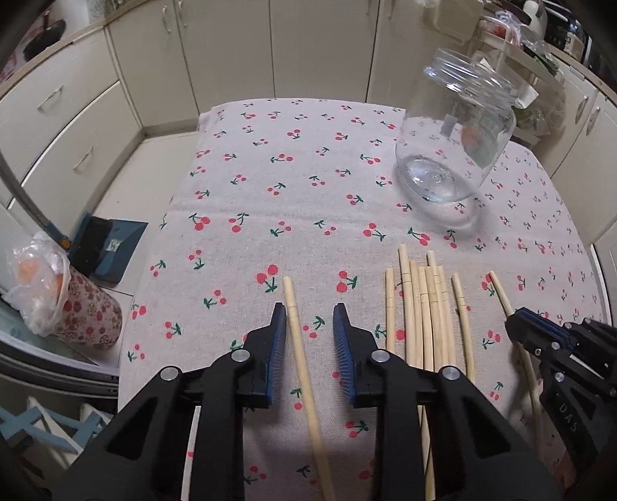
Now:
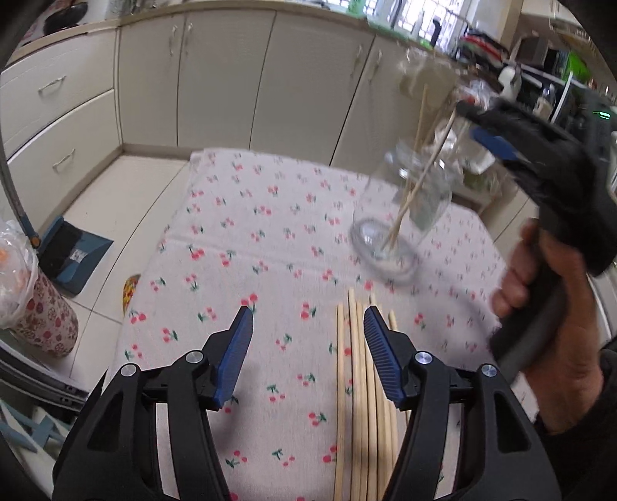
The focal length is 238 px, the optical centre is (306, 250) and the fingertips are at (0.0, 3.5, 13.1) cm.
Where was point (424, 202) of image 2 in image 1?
[480, 132]
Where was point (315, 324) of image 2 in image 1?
[356, 299]
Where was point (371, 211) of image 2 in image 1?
[417, 146]
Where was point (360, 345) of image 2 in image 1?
[417, 323]
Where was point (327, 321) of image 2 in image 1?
[372, 293]
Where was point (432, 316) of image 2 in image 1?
[501, 277]
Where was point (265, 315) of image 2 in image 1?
[288, 292]
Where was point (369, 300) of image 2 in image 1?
[426, 259]
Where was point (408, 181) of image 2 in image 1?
[457, 105]
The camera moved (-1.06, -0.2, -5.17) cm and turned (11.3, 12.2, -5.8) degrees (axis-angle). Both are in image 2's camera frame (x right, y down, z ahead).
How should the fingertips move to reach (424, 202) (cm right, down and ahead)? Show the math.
Same point in image 1: (480, 132)
Lens distortion: too large to triangulate
Estimated depth: about 19.3 cm
Right of the camera: about 10.6 cm
Down from the camera: about -4.3 cm
From the fingertips = (right, down, depth) - fingertips = (10.6, -4.3, 19.3) - (0.0, 3.5, 13.1) = (10.6, -7.8, 6.2) cm
Is that point where the fingertips would close? no
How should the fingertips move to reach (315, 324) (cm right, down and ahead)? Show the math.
Same point in image 1: (356, 299)
Lens distortion: small
Without the rotation = (356, 299) rotated by (-11.3, -12.2, 5.8) degrees = (298, 352)
Shift in y = 352 - 324 = 28 px
Pixels from centre = 352 - 250 = 102 px
Depth = (focal length * move down - pixels from centre * move ahead) / shift = (238 * (-0.2) - 102 * (-5.17)) / 28 = (-47.6 - (-527.34)) / 28 = 479.74 / 28 = 17.1 cm
Right of the camera: about 0.6 cm
Down from the camera: about 5.5 cm
From the fingertips = (right, down, depth) - fingertips = (0.6, 5.5, 17.1) - (0.0, 3.5, 13.1) = (0.6, 2.0, 4.0) cm
Is that point where the fingertips would close? no
